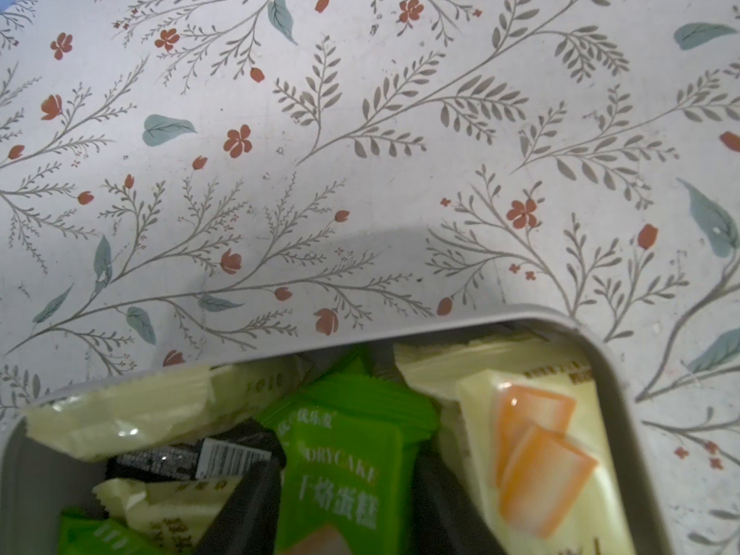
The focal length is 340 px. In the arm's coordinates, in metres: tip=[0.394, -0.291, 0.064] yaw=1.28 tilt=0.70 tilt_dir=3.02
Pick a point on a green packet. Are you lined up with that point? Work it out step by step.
Green packet: pixel (342, 513)
Spot straight below the gripper: (340, 476)
Error right in the image ≈ 0.002 m
Error up in the image ≈ -0.005 m
Image right, in the arm's axes = (cos(yaw), sin(yaw)) = (cos(1.28), sin(1.28)) = (0.287, 0.958)
Image up, in the arm's axes = (-sin(yaw), cos(yaw)) = (-0.958, 0.287)
Move = error right × image right + error up × image up = 0.002 × (0.287, 0.958) + (-0.005) × (-0.958, 0.287) = (0.005, 0.000) m
Target = tip + move = (0.394, -0.291) + (0.005, 0.000) = (0.399, -0.291) m
Length of the move = √(0.005² + 0.000²) = 0.005 m
Lined up (within 0.02 m)? 0.005 < 0.02, so yes
